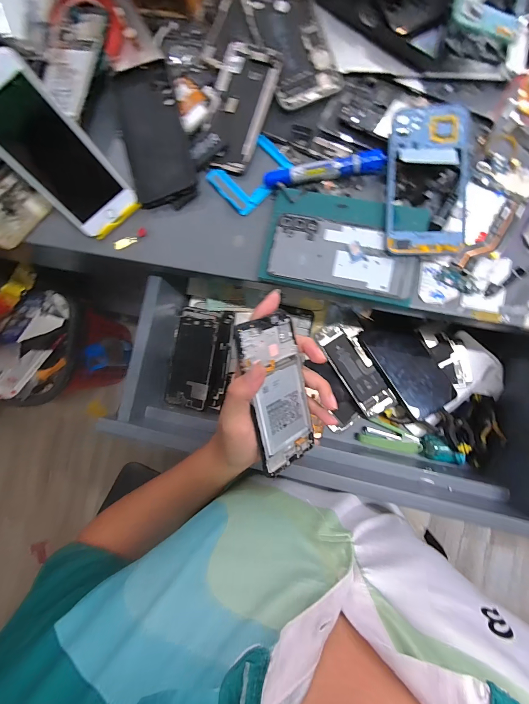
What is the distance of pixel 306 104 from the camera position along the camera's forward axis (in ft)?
1.173

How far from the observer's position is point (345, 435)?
0.487 m

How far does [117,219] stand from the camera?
1.236 ft

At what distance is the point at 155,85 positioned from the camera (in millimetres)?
370

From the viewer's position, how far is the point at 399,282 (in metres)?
0.323

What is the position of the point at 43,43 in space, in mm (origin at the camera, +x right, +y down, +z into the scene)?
(-276, -386, 382)

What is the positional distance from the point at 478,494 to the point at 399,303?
0.917ft

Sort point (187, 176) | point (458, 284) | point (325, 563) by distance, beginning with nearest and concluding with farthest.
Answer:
point (325, 563) → point (458, 284) → point (187, 176)

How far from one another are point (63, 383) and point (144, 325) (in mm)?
522

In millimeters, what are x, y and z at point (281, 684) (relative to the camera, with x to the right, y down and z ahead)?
(9, 170, 156)

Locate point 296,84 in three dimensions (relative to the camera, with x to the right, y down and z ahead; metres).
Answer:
(0.037, -0.313, 0.357)

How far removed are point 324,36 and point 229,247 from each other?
0.265 meters

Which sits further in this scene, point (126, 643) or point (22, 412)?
point (22, 412)

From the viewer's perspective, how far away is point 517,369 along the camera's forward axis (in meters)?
0.453

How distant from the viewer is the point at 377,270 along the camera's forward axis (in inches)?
12.83

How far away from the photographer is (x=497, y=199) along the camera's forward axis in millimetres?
327

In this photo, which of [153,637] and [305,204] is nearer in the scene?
[153,637]

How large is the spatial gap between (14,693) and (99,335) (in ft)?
2.827

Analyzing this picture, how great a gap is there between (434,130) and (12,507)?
5.177ft

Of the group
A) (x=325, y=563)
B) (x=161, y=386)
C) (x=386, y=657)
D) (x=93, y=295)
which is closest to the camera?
(x=386, y=657)

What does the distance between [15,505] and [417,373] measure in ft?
4.653

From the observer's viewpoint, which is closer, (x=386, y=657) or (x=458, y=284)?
(x=386, y=657)

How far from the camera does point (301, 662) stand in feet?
0.542
